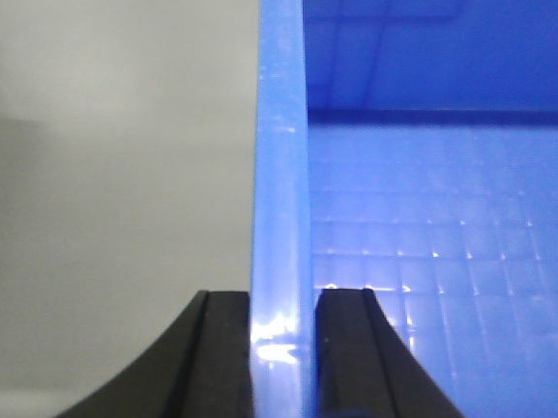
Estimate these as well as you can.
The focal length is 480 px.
(1) Need depth of point column 361, row 325 from the camera.
A. 18.1 cm
B. 9.8 cm
Solution: B.
(2) Need depth of point column 481, row 13 from the camera.
A. 51.6 cm
B. 14.6 cm
C. 27.4 cm
D. 97.2 cm
Solution: C.
(3) Need depth of point column 387, row 227 from the camera.
A. 29.9 cm
B. 54.9 cm
Solution: A.
(4) Need depth of point column 545, row 83 from the camera.
A. 32.7 cm
B. 68.9 cm
C. 15.5 cm
Solution: A.
(5) Need depth of point column 377, row 294 from the camera.
A. 42.2 cm
B. 28.4 cm
Solution: B.
(6) Need depth of point column 476, row 299 from the camera.
A. 27.6 cm
B. 5.9 cm
C. 12.7 cm
Solution: A.
(7) From the viewpoint of this shot, is point column 300, row 364 under 4.4 cm away?
A. Yes
B. No
Solution: B.
(8) Roughly how far is point column 377, row 294 from point column 300, row 364 in the actual scene?
A. 27.3 cm
B. 19.0 cm
C. 9.2 cm
D. 13.3 cm
Solution: B.
